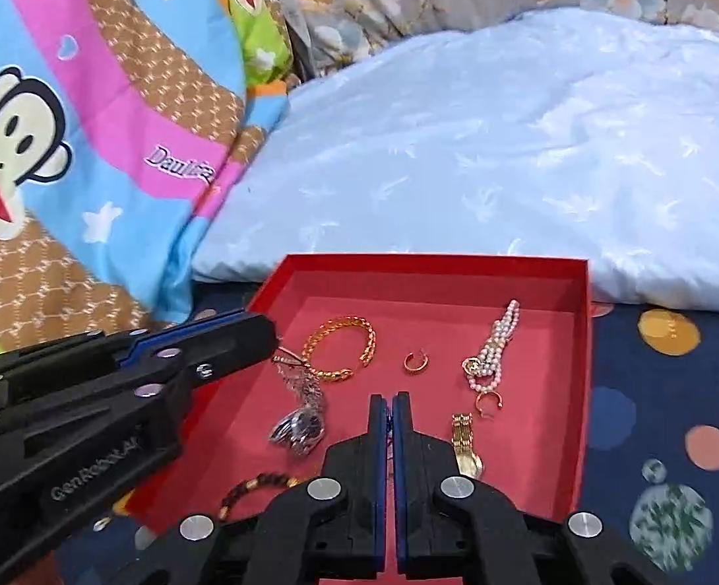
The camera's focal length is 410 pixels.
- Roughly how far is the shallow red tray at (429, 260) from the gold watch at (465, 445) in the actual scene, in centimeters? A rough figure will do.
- 13cm
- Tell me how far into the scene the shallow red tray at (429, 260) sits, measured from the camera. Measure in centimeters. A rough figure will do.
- 29cm
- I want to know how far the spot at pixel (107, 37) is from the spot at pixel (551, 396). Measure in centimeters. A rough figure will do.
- 73cm
